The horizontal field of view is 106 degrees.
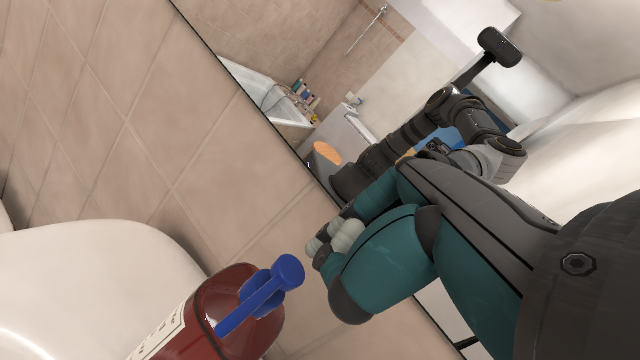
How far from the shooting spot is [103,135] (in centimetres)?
43.9

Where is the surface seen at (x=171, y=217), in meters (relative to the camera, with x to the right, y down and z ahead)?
(-0.236, 0.060, 0.388)

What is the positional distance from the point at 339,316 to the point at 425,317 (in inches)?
8.10

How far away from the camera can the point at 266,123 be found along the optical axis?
0.960ft

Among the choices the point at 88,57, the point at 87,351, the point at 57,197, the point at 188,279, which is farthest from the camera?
the point at 57,197

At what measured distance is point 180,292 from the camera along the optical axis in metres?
0.320

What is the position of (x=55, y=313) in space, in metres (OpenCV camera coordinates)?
(-0.254, 0.128, 0.234)

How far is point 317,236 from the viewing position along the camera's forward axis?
141mm

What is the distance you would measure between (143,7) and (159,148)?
0.204 meters

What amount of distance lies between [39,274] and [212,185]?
184 mm

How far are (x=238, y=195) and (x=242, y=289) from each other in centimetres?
17.3

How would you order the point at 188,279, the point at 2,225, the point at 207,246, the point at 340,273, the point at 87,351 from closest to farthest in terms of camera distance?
the point at 340,273
the point at 87,351
the point at 188,279
the point at 207,246
the point at 2,225

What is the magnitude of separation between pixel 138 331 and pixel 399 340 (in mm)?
282

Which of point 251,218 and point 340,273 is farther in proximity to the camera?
point 251,218

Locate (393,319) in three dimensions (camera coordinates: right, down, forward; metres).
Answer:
(0.077, 0.147, 0.257)

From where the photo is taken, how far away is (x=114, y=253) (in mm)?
299

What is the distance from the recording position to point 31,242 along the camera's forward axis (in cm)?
25.5

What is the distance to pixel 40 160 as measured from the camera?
0.556 metres

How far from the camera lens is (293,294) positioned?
1.008 ft

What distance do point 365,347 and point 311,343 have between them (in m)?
0.071

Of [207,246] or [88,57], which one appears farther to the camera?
[88,57]

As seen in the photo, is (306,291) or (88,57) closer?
(306,291)

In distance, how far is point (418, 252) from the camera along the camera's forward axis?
71 millimetres
